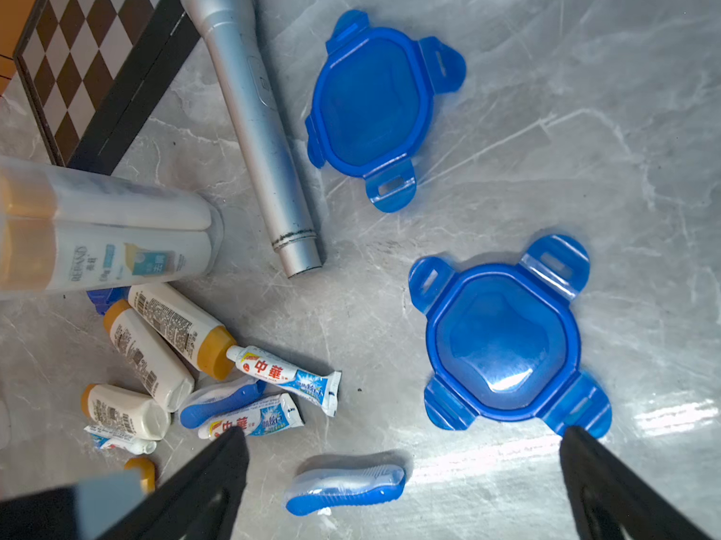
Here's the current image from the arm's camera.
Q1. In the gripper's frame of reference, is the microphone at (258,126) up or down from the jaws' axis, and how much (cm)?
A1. Up: 7 centimetres.

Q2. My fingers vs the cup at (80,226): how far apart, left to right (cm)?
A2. Left: 20 centimetres.

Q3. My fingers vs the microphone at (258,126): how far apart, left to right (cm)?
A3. Left: 10 centimetres.

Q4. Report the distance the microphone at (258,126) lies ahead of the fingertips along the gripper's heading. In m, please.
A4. 0.17 metres.

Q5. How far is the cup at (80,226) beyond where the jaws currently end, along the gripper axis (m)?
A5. 0.12 metres.

